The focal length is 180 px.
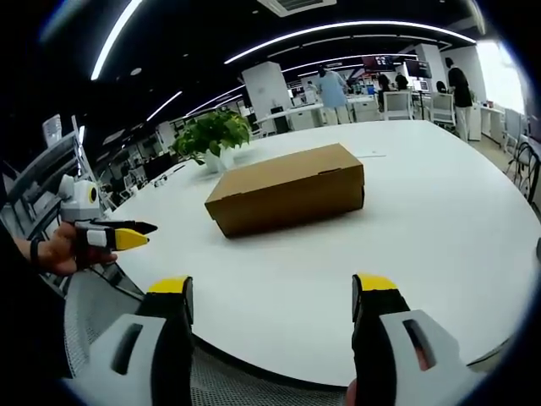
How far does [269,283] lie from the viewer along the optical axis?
237mm

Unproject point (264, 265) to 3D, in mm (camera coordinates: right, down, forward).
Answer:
(-12, 104, 270)

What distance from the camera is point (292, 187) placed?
11.61 inches

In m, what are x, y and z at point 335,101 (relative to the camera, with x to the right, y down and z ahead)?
(0.959, -1.490, 2.266)

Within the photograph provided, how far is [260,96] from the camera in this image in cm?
504.3

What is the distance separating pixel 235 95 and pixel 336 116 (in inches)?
168.34

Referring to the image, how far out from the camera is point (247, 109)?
17.931 ft

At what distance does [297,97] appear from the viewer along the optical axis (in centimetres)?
497.0

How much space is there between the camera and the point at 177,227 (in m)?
0.470

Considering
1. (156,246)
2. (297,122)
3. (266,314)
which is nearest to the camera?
(266,314)

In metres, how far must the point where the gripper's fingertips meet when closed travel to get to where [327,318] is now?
0.105

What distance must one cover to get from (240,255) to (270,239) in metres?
0.062

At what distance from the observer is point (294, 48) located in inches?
145.01

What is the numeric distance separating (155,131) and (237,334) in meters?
6.904

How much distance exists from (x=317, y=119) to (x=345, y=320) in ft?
11.434

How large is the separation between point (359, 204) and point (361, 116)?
2.884 meters

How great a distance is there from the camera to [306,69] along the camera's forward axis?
495.9 centimetres

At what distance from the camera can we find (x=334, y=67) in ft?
15.180

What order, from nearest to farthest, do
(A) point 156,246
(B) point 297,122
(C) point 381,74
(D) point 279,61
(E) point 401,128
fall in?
1. (A) point 156,246
2. (E) point 401,128
3. (C) point 381,74
4. (B) point 297,122
5. (D) point 279,61

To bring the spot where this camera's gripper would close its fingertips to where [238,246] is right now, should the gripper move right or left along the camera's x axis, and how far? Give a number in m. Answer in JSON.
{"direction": "left", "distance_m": 0.073}

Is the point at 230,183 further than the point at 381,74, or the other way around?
the point at 381,74

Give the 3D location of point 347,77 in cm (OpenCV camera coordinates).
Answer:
(262.4, -426.2, 470.8)

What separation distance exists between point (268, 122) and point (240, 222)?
15.796 ft

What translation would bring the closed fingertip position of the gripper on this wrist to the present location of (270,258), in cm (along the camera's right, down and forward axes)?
(-1.4, 4.0, 15.2)

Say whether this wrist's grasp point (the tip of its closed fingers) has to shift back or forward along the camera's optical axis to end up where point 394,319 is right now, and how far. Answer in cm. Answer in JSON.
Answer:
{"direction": "back", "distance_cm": 7.5}

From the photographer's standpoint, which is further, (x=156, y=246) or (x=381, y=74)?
(x=381, y=74)

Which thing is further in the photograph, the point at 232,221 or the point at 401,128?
the point at 401,128
